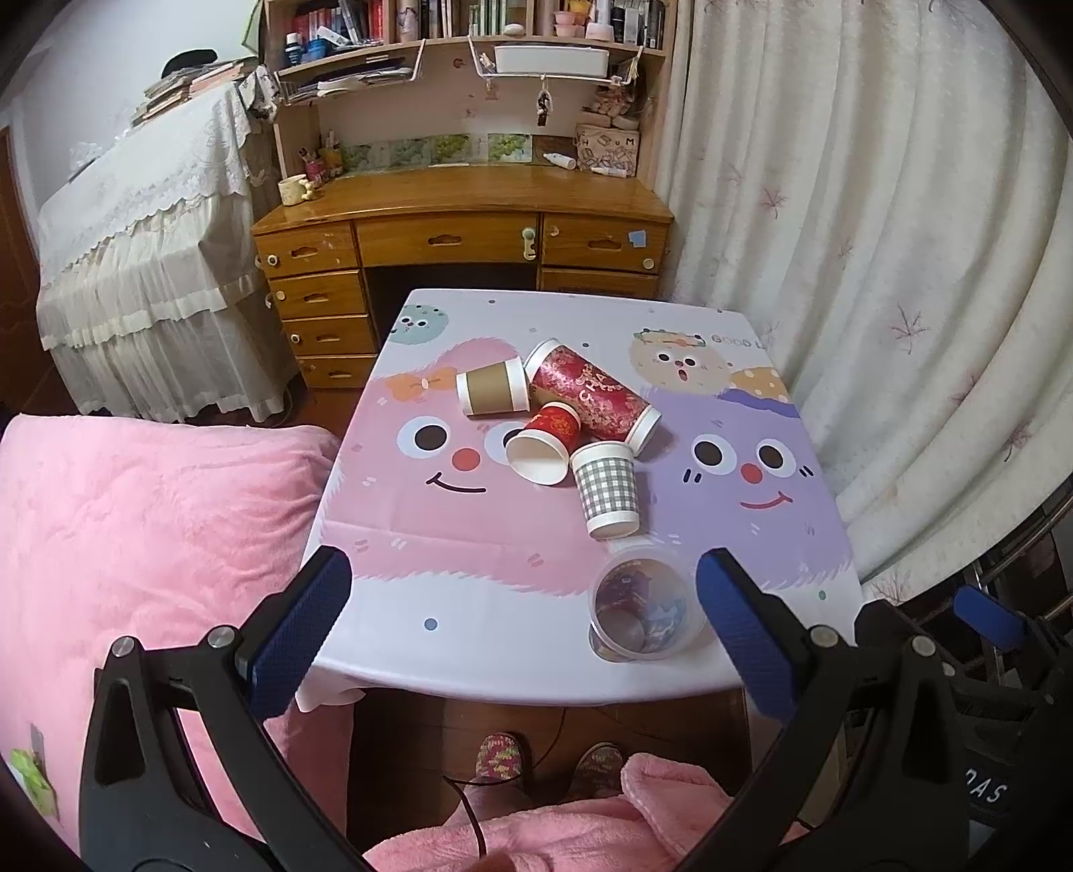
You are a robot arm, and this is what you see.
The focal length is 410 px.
Q1. Which of the small red cup near x=538, y=452 and the tall red patterned cup near x=616, y=416 is the physically bigger object?
(1) the small red cup
(2) the tall red patterned cup
A1. (2)

Q2. Wider than 0.04 m? I mean the small red cup near x=538, y=452.
(1) No
(2) Yes
A2. (2)

Q3. Can you tell how far the pink fleece blanket near x=184, y=495 is from the camera?
(1) 0.564 m
(2) 0.331 m
(3) 0.961 m
A3. (1)

